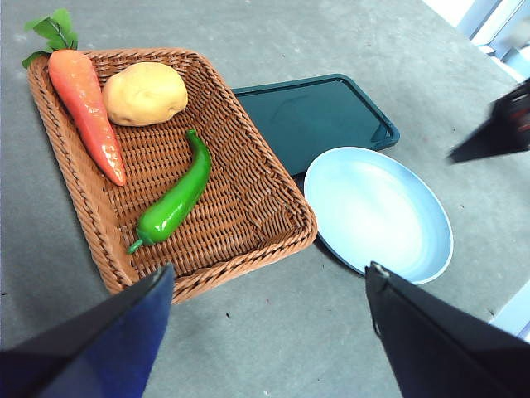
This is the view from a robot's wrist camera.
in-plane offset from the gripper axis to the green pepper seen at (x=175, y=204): Left: 90 millimetres and down: 56 millimetres.
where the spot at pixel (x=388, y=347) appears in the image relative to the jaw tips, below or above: Below.
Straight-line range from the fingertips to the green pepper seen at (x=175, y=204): 239 millimetres.
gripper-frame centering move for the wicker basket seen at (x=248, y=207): Left: 26 millimetres and down: 81 millimetres.
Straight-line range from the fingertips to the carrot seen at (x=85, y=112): 311 millimetres.
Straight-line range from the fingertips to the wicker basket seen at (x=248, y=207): 281 millimetres.
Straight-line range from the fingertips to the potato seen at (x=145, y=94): 321 millimetres.
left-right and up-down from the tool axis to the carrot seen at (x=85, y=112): Left: 178 millimetres and up: 23 millimetres.
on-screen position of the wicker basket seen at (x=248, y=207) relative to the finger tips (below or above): Above.
